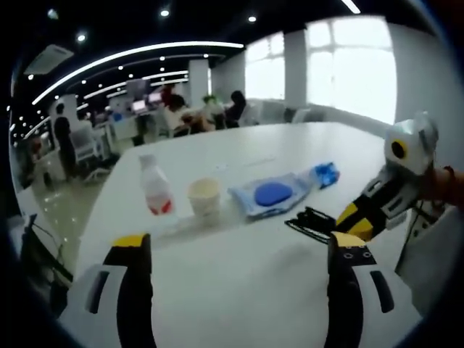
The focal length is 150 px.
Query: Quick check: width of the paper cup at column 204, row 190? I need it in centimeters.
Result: ~5.6 centimeters.
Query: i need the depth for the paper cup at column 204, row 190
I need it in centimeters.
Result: ~30.9 centimeters.
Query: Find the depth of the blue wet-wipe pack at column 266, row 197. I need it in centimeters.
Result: ~37.5 centimeters.
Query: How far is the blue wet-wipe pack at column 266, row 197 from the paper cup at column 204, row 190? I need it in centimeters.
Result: ~15.7 centimeters.
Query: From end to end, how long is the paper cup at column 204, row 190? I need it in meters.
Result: ~0.088 meters.
